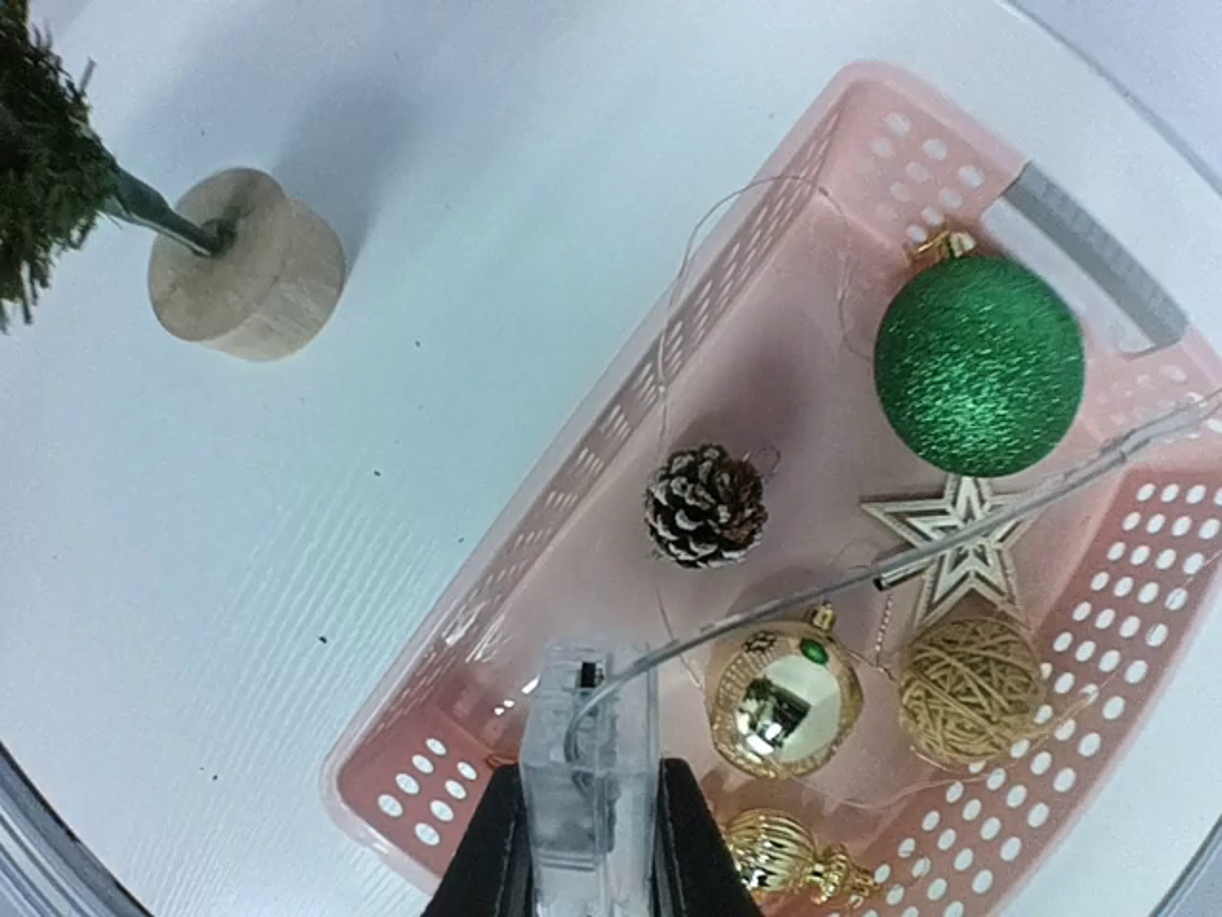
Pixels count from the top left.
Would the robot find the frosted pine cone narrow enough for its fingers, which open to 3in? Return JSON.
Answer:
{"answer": true}
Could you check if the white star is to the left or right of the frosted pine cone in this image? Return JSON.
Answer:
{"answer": "right"}
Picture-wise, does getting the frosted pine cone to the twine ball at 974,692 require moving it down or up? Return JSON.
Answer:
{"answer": "down"}
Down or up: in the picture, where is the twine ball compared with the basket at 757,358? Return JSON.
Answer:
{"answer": "down"}
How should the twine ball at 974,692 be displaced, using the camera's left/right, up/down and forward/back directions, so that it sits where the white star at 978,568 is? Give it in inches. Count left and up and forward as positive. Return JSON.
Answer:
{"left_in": -1.0, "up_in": 1.4, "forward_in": 1.7}
